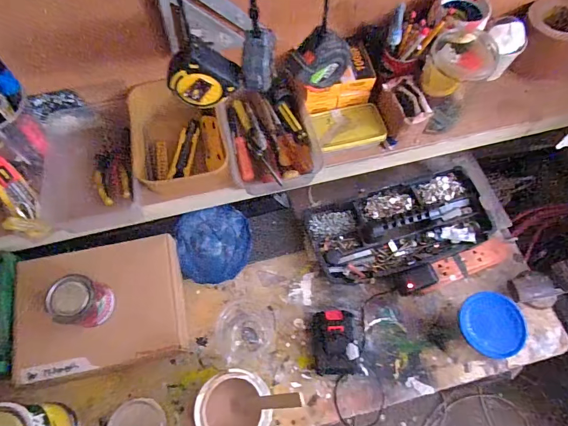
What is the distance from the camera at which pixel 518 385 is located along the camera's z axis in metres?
1.229

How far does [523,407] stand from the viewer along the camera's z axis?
1.220 meters

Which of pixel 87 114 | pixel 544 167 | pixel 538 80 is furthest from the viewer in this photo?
pixel 544 167

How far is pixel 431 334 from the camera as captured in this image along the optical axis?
69.7 cm

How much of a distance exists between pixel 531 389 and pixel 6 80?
156.7cm

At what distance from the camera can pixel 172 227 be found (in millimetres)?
741

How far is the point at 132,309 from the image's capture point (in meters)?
0.747

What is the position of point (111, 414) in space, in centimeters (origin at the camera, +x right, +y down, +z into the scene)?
(-28.8, 33.8, 63.9)

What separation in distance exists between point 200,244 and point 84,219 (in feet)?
0.673

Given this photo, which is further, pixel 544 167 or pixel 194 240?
pixel 544 167

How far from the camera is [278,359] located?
68.2cm

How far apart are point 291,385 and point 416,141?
0.492 m

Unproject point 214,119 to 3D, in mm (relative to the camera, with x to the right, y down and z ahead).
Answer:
(-129, -172, 707)

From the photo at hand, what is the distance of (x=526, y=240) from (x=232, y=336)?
77.2 cm

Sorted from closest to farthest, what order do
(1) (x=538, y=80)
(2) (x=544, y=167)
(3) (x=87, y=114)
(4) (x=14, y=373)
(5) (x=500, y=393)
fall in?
1. (4) (x=14, y=373)
2. (3) (x=87, y=114)
3. (1) (x=538, y=80)
4. (2) (x=544, y=167)
5. (5) (x=500, y=393)

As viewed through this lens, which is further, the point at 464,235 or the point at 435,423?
the point at 435,423

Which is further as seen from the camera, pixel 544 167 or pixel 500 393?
pixel 500 393

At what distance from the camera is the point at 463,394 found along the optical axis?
124.0 centimetres

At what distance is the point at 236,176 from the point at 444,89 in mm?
389

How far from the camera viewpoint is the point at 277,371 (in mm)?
670

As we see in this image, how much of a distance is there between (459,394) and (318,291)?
843 millimetres

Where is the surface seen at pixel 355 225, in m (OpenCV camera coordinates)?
(0.144, 0.025, 0.772)

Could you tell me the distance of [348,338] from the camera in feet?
2.129
